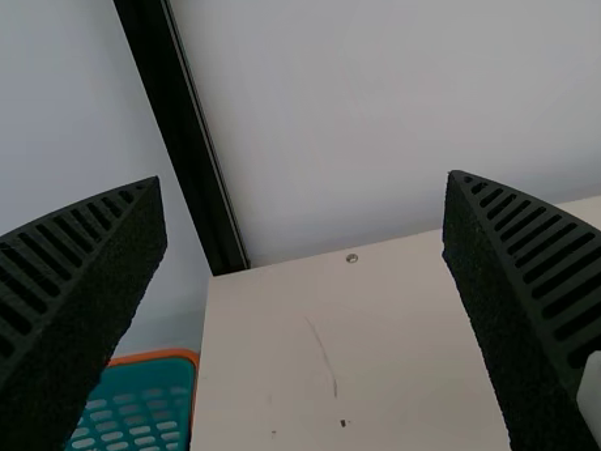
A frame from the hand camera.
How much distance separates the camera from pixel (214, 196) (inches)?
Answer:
21.8
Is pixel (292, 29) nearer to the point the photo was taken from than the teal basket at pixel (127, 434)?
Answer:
Yes
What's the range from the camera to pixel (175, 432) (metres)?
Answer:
0.639
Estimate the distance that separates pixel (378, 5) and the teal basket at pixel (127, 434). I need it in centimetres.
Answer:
56.5
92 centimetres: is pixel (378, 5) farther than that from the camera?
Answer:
No
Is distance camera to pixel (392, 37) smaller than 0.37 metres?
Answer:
No
